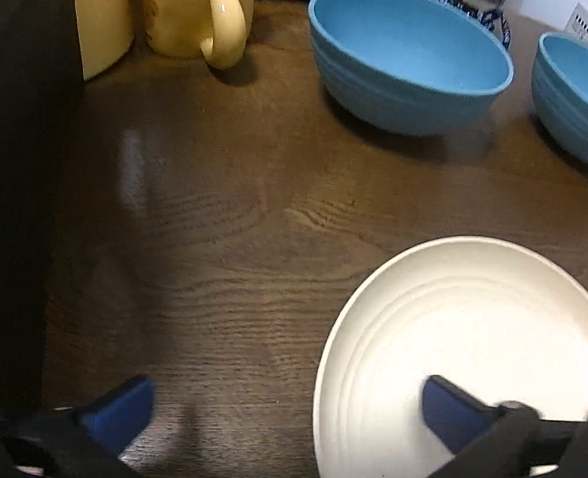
### Say which is more distant from the camera: the spot at pixel column 252, row 169 or the spot at pixel column 513, row 20.
It's the spot at pixel column 513, row 20.

### what depth is the spot at pixel column 117, row 84 at
I'd estimate 32.6 centimeters.

### distance from camera to the spot at pixel column 556, row 243?
It's about 29.0 centimeters away.

### Find out if the spot at pixel column 47, row 223 is farther than 10 centimeters from the camera
True or false?
True

### what is distance of the spot at pixel column 126, row 398 to the camera
11.4 centimeters, roughly.

### In this image, is the spot at pixel column 217, row 229 over 20 centimeters away from the camera? True or false?
True

